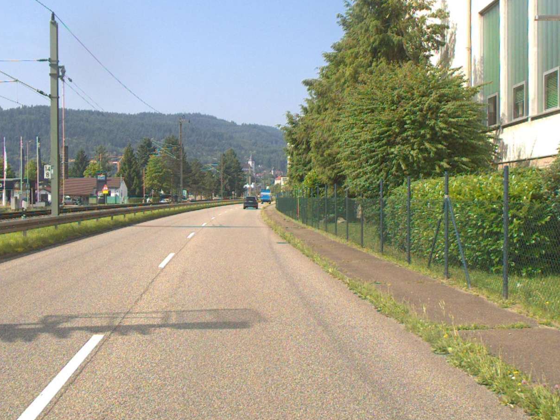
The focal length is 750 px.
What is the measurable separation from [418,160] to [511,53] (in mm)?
6341

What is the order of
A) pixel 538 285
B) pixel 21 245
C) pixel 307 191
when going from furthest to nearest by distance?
pixel 307 191 → pixel 21 245 → pixel 538 285

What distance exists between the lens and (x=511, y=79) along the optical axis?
78.1 ft

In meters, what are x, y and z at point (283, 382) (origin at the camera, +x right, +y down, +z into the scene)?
(0.03, 1.38, 6.32)

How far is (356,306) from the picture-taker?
35.6 ft

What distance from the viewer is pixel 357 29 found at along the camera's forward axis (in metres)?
25.1

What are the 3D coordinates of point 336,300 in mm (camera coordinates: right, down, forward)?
(845, 1298, 11345)

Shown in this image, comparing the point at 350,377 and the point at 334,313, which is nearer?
the point at 350,377

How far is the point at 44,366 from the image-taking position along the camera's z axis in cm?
661

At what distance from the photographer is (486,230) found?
13431 millimetres

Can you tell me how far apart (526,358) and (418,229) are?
9.83m

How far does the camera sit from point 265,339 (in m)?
8.23

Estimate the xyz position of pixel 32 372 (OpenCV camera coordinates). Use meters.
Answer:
(-2.15, 1.34, 6.40)

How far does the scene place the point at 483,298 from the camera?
434 inches

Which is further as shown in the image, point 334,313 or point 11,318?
point 334,313

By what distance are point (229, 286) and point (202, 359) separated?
5.73 metres

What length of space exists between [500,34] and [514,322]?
16989 mm

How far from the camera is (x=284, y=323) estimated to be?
366 inches

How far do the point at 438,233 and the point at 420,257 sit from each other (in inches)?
81.2

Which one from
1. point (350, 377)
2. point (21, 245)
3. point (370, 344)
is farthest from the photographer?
point (21, 245)

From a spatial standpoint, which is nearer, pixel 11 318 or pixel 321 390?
pixel 321 390

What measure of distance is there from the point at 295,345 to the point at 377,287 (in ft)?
13.9

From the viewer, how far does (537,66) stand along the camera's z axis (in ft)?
70.5
